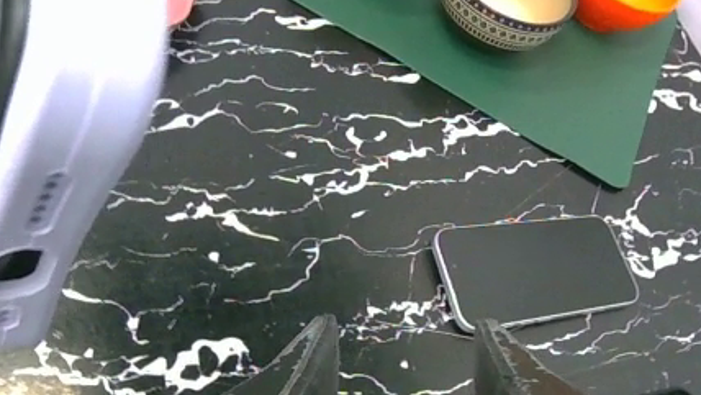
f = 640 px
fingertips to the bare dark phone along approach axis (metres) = 0.184
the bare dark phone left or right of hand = right
